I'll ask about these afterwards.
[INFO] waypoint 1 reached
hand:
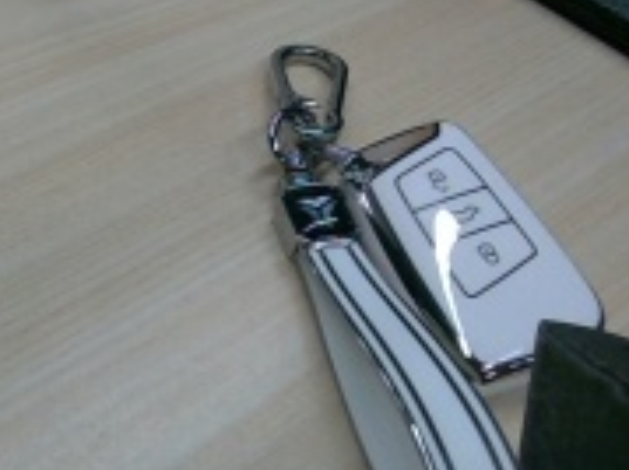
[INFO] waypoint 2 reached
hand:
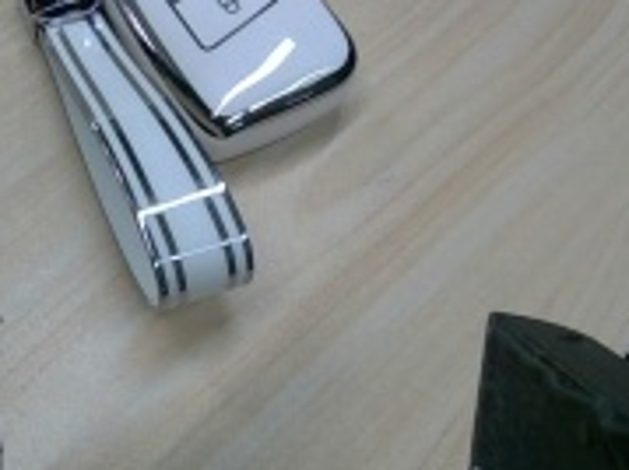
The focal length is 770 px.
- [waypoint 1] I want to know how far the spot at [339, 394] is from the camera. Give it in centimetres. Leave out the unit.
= 16.0
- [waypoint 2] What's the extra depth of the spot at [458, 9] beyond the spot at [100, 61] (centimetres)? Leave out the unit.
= 4.8
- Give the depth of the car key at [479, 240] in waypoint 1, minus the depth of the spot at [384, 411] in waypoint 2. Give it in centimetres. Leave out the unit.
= 3.4
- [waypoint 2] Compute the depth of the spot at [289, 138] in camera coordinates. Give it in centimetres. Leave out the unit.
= 16.6
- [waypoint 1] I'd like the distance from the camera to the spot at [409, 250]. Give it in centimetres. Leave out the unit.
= 17.0
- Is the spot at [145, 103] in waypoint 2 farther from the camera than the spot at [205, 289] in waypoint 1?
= no
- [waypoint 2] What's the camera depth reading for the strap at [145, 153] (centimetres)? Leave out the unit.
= 13.1
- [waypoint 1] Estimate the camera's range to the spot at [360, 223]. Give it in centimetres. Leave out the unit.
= 17.6
